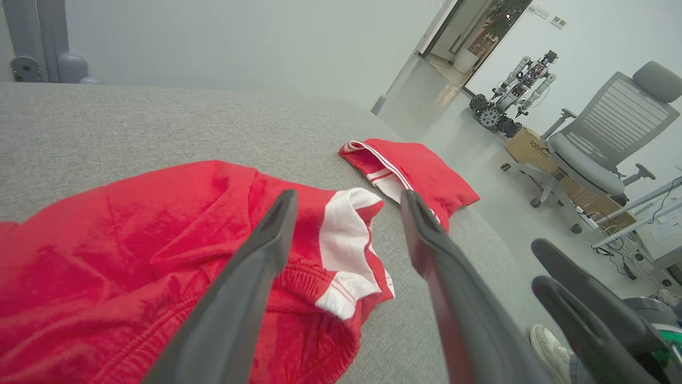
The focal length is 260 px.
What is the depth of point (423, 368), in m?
0.211
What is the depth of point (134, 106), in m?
0.243
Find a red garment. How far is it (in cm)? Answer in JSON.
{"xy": [401, 166], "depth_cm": 36.1}
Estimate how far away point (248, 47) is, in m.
0.620
